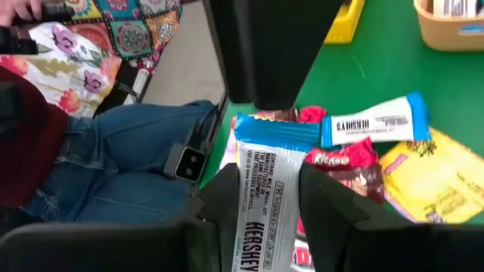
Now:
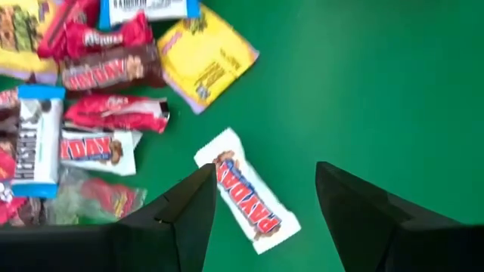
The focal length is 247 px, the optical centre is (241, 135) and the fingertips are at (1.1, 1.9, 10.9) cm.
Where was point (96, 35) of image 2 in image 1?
[325, 157]
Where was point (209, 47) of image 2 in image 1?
[442, 171]
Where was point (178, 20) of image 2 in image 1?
[400, 142]
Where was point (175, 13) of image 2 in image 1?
[399, 136]
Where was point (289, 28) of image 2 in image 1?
out of view
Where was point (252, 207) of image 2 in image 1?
out of view
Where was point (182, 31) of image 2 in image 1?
[407, 153]
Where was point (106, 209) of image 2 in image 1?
out of view
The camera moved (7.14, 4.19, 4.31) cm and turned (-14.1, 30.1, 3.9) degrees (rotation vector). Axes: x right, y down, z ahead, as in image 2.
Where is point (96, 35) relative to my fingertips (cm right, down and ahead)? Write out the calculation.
Match in image 1: (325, 157)
Lens distortion: small
With the camera's turn undone = (325, 157) rotated by (14.1, -30.1, -3.9) degrees = (190, 94)
Disparity in x = 190 - 96 = 94 px
Pixels from centre = 190 - 241 = -51 px
Depth = (focal length * move right - pixels from centre * move ahead) / disparity = (247 * 7.14 - (-51) * 4.31) / 94 = (1763.58 - (-219.81)) / 94 = 1983.39 / 94 = 21.1 cm
Right of the camera = (x - centre x) * depth / focal length = (96 - 241) * 21.1 / 247 = -12.4 cm
Down from the camera = (y - centre y) * depth / focal length = (35 - 135) * 21.1 / 247 = -8.5 cm
Offset = (right, down, depth) - fingertips = (-12.4, -8.5, 21.1) - (1.1, 1.9, 10.9) = (-13.5, -10.4, 10.2) cm
Between the fingers? no
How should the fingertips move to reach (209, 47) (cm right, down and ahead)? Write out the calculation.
Match in image 1: (442, 171)
Lens distortion: small
With the camera's turn undone = (442, 171) rotated by (14.1, -30.1, -3.9) degrees = (280, 101)
Disparity in x = 280 - 209 = 71 px
Pixels from centre = 280 - 241 = 39 px
Depth = (focal length * move right - pixels from centre * move ahead) / disparity = (247 * 7.14 - 39 * 4.31) / 71 = (1763.58 - 168.09) / 71 = 1595.49 / 71 = 22.5 cm
Right of the camera = (x - centre x) * depth / focal length = (209 - 241) * 22.5 / 247 = -2.9 cm
Down from the camera = (y - centre y) * depth / focal length = (47 - 135) * 22.5 / 247 = -8.0 cm
Offset = (right, down, depth) - fingertips = (-2.9, -8.0, 22.5) - (1.1, 1.9, 10.9) = (-4.0, -9.9, 11.6) cm
Between the fingers? no
